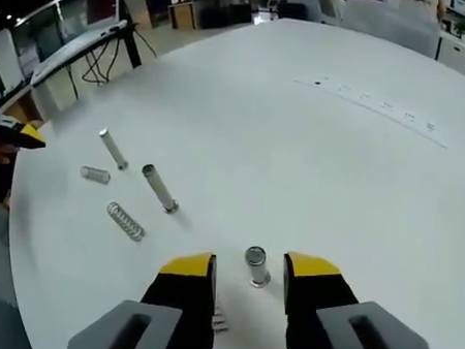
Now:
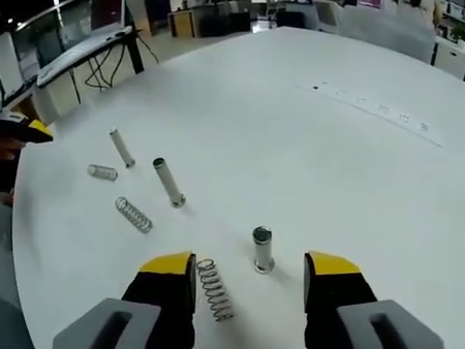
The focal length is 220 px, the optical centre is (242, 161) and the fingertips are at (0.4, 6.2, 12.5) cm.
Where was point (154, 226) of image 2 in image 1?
[146, 234]
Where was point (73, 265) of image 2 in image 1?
[68, 272]
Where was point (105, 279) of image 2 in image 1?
[100, 286]
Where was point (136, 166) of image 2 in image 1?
[129, 168]
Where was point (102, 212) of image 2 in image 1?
[95, 216]
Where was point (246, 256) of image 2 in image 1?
[240, 268]
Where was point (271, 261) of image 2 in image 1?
[266, 275]
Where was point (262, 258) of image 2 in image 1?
[258, 274]
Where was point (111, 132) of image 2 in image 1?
[102, 134]
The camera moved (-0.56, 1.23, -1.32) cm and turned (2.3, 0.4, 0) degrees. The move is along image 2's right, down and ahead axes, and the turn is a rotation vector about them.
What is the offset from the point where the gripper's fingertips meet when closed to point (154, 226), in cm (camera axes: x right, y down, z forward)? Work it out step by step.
In image 1: (146, 234)
Lens distortion: too large to triangulate
Estimated depth ≈ 19.9 cm
Right of the camera ≈ -8.8 cm
Down from the camera ≈ 6.5 cm
From the fingertips = (right, down, depth) - fingertips = (-8.8, 6.5, 19.9) - (0.4, 6.2, 12.5) = (-9.2, 0.3, 7.4) cm
Between the fingers? no
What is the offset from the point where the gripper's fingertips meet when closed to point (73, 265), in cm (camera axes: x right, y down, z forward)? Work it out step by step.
In image 1: (68, 272)
Lens distortion: too large to triangulate
Estimated depth ≈ 16.0 cm
Right of the camera ≈ -17.9 cm
Down from the camera ≈ 11.1 cm
From the fingertips = (right, down, depth) - fingertips = (-17.9, 11.1, 16.0) - (0.4, 6.2, 12.5) = (-18.3, 4.9, 3.5) cm
Between the fingers? no
